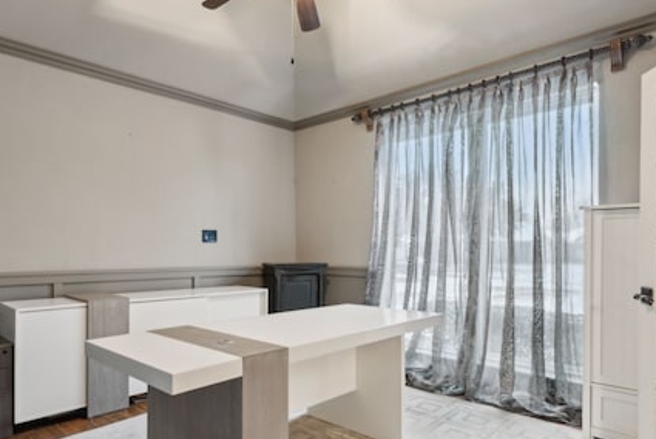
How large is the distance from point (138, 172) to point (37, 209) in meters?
0.85

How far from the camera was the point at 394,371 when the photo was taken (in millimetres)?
2598

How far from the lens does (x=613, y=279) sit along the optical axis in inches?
107

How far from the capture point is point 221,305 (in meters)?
3.63

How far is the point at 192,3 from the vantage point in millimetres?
3295

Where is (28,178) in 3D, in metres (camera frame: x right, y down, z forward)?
(-2.16, -0.29, 3.05)

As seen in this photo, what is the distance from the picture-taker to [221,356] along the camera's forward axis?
64.1 inches

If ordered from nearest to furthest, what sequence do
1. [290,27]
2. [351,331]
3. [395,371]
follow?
[351,331] < [395,371] < [290,27]

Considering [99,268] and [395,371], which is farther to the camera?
[99,268]

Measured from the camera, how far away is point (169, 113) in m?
3.95

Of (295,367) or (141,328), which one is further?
(141,328)

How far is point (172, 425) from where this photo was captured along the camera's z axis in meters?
1.93

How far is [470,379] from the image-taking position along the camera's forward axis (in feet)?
11.3

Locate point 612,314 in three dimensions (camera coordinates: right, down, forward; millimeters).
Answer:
(1664, 571, 2719)

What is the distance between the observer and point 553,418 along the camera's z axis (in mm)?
3035

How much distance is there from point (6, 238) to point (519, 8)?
151 inches

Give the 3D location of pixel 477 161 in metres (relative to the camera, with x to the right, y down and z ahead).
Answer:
(1.16, -0.44, 3.64)

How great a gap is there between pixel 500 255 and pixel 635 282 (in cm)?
93

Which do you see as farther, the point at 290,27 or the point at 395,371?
the point at 290,27

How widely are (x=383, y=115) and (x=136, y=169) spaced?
2.28 meters

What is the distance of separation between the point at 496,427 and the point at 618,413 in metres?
0.68

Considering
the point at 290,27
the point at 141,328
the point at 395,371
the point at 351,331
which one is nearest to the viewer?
the point at 351,331

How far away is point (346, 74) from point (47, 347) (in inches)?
130
